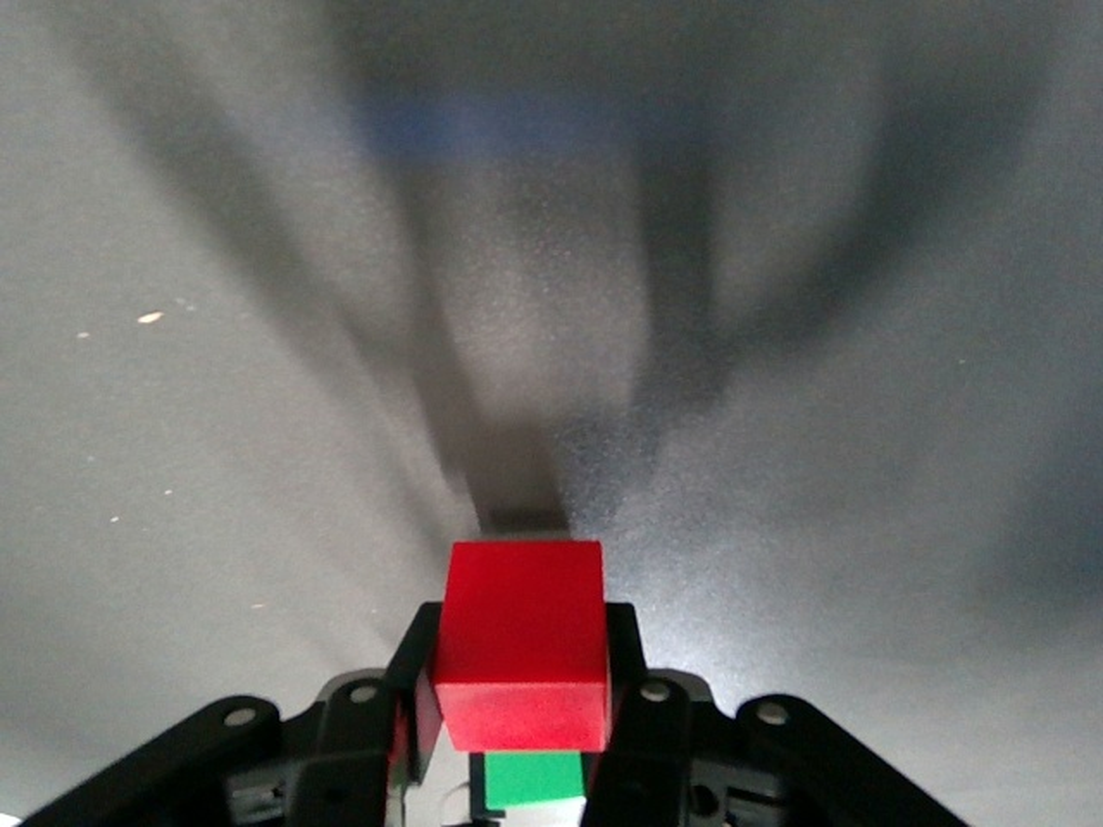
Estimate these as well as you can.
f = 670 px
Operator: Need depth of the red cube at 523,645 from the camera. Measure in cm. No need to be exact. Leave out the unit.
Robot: 13
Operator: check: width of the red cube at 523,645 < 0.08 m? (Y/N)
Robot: Y
